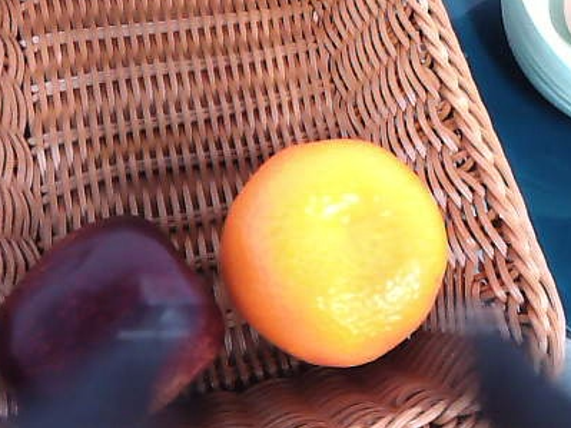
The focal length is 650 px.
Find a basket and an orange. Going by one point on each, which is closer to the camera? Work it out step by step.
Basket: at (135, 90), depth ≈ 27.4 cm
Orange: at (335, 248), depth ≈ 20.1 cm
Depths: 20.1 < 27.4
Closer: orange
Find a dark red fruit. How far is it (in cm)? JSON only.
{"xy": [115, 269], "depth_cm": 18.8}
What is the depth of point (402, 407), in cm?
19.6
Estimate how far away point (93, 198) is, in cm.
25.4
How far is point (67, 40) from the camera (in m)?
0.277
